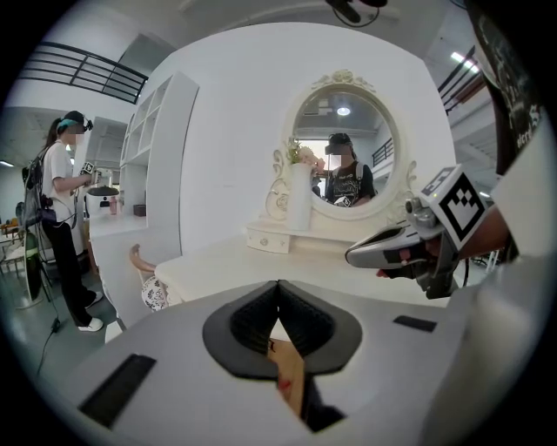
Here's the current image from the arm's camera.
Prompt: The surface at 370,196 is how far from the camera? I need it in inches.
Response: approximately 18.3 in

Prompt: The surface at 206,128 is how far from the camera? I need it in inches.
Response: approximately 27.8 in

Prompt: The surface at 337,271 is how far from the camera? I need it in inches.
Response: approximately 14.0 in

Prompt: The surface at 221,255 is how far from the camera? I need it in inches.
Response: approximately 16.1 in

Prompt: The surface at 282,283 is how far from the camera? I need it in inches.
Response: approximately 3.9 in

